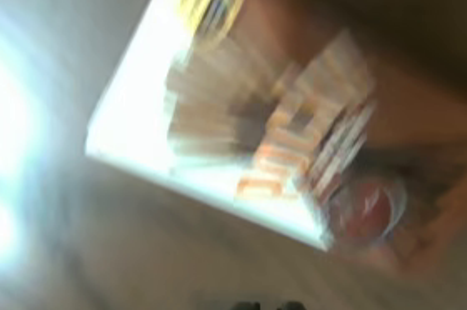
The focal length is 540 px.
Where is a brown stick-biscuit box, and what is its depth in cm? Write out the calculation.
Position in the image: (272, 119)
Edges: (259, 220), (352, 29)
Size in the image = √((352 − 259)² + (220 − 29)²) = 212 px
Actual size ≈ 7.8 cm
Distance = focal length × actual size ÷ size in the image = 540 × 7.8 ÷ 212 = 19.9 cm
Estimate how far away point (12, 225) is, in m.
0.215
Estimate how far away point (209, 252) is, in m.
0.233
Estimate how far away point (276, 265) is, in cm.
24.0
